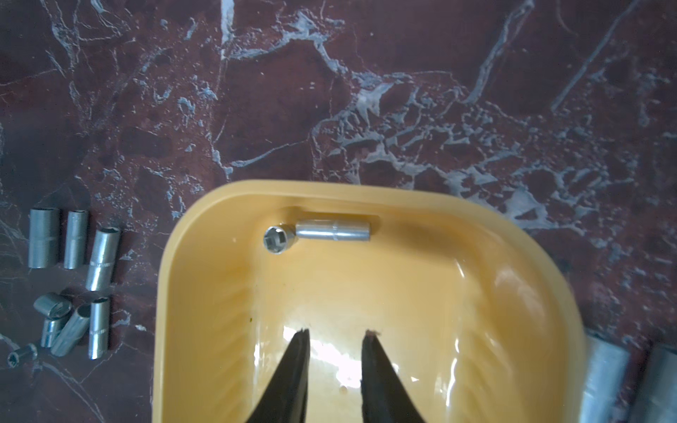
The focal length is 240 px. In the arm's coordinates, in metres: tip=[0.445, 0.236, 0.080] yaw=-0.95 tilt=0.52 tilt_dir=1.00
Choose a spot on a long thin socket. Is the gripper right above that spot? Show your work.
Long thin socket: pixel (76, 230)
Going straight down, the gripper lands at: (353, 294)
Gap right in the image ≈ -0.233 m
Gap up in the image ≈ 0.033 m
Image right, in the arm's axes = (cos(yaw), sin(yaw)) = (cos(-0.95), sin(-0.95)) = (0.582, -0.813)
Image up, in the arm's axes = (-sin(yaw), cos(yaw)) = (0.813, 0.582)
Move = gap right * image right + gap up * image up = -0.233 * (0.582, -0.813) + 0.033 * (0.813, 0.582) = (-0.109, 0.209) m
Target = tip + move = (0.445, 0.236) + (-0.109, 0.209) = (0.336, 0.445) m
Length of the move = sqrt((-0.109)^2 + 0.209^2) = 0.236 m
Lined up (within 0.02 m)? 0.236 >= 0.02, so no
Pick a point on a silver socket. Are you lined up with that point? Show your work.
Silver socket: pixel (102, 262)
Going straight down, the gripper lands at: (353, 294)
Gap right in the image ≈ -0.202 m
Gap up in the image ≈ 0.010 m
Image right, in the arm's axes = (cos(yaw), sin(yaw)) = (cos(-0.95), sin(-0.95)) = (0.582, -0.813)
Image up, in the arm's axes = (-sin(yaw), cos(yaw)) = (0.813, 0.582)
Move = gap right * image right + gap up * image up = -0.202 * (0.582, -0.813) + 0.010 * (0.813, 0.582) = (-0.109, 0.170) m
Target = tip + move = (0.445, 0.236) + (-0.109, 0.170) = (0.336, 0.406) m
Length of the move = sqrt((-0.109)^2 + 0.170^2) = 0.202 m
Lined up (within 0.02 m)? 0.202 >= 0.02, so no
